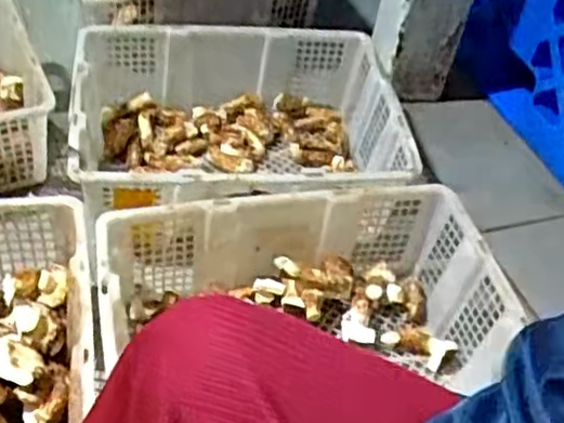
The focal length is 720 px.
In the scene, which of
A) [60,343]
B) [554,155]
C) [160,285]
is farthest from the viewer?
[554,155]

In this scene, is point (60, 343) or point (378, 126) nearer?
point (60, 343)

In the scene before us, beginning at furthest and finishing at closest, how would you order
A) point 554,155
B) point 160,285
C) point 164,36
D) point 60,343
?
point 554,155, point 164,36, point 160,285, point 60,343

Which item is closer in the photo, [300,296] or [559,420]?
[559,420]

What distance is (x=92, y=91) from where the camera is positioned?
106.5 centimetres

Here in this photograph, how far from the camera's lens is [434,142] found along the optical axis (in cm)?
129.6

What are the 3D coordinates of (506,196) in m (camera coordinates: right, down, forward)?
(0.383, -0.026, 1.241)

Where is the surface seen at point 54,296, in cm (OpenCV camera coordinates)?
(-28.1, 10.6, 87.2)

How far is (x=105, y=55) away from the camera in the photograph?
1.119 meters

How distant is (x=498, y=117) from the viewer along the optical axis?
132.1cm

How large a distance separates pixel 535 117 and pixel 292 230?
545mm

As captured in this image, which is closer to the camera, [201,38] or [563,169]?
[201,38]

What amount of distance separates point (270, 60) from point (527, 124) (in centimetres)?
46.4

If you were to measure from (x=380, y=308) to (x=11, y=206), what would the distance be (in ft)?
1.605

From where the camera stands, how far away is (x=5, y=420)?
0.782 meters

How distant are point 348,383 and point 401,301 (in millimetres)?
555

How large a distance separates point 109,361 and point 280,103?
0.613 metres

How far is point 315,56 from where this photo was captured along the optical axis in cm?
120.6

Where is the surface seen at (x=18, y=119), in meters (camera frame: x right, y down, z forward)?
(-0.355, -0.124, 0.958)

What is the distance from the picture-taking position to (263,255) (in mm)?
953

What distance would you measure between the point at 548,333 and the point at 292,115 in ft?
3.017

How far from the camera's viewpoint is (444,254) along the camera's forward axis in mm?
969

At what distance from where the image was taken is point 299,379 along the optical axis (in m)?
0.410
